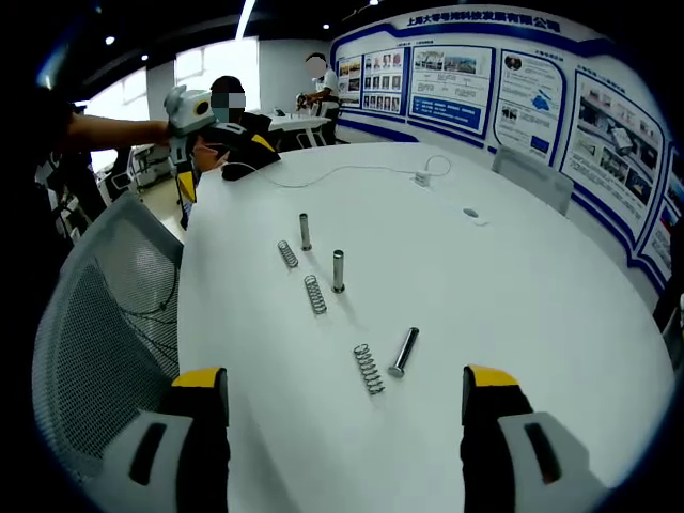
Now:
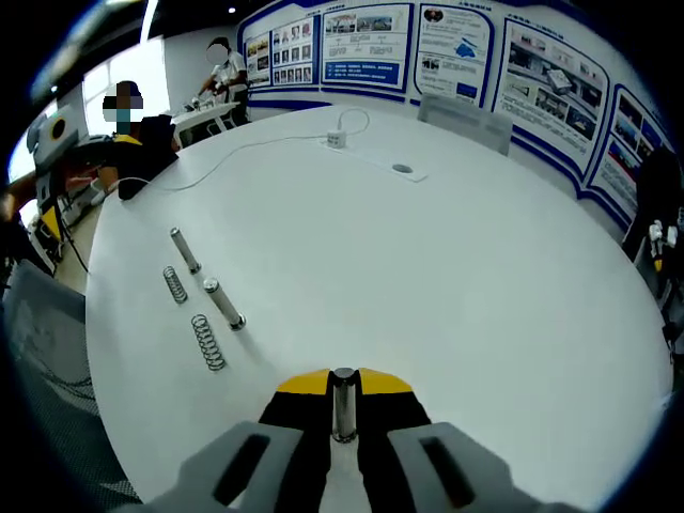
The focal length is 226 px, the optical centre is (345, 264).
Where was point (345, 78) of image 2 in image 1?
[430, 115]
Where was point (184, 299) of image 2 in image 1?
[294, 266]
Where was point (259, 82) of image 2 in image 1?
[349, 103]
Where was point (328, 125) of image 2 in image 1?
[417, 165]
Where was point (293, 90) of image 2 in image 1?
[380, 117]
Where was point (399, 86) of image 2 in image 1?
[479, 131]
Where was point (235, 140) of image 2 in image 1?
[335, 158]
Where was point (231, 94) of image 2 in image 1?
[323, 109]
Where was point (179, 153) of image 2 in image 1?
[280, 155]
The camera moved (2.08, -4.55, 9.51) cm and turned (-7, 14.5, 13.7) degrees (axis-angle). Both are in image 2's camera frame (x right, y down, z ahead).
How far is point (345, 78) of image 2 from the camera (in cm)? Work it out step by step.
In image 1: (430, 115)
Lens distortion: too large to triangulate
Estimated depth ≈ 195.8 cm
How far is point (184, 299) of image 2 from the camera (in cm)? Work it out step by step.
In image 1: (294, 266)
Lens distortion: too large to triangulate
Estimated depth ≈ 18.9 cm
